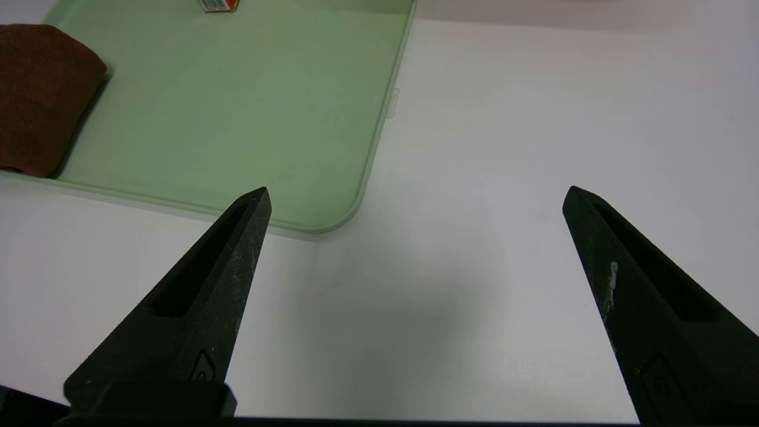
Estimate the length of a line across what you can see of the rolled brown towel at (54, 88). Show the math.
Physical span ≈ 12.4 cm
Edge pixels: (54, 27), (54, 177)
Span in the image = 177 - 27 = 150 px
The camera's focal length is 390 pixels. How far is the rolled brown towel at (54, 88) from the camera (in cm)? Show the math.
Distance = focal length * physical span / span in the image = 390 * 12.4 / 150 = 32.2 cm
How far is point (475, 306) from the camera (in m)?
0.241
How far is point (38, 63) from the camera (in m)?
0.304
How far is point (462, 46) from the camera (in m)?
0.326
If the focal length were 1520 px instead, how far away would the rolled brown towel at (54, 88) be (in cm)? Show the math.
Distance = focal length * physical span / span in the image = 1520 * 12.4 / 150 = 125.7 cm
